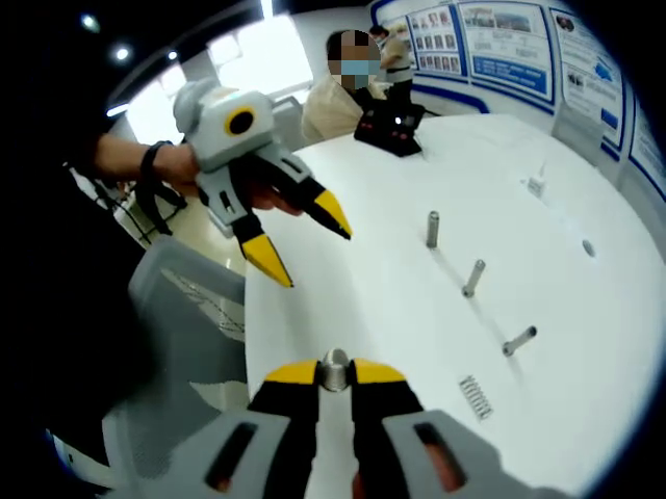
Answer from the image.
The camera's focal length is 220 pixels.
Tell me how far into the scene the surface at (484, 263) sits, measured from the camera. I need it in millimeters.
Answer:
189 millimeters
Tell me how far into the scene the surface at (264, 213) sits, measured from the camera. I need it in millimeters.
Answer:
448 millimeters
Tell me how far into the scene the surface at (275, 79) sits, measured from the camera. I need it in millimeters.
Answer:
2863 millimeters
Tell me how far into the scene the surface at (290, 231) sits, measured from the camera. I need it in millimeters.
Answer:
386 millimeters
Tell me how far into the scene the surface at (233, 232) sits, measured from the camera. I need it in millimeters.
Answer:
159 millimeters
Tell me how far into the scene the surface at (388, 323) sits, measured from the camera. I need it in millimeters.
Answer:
237 millimeters
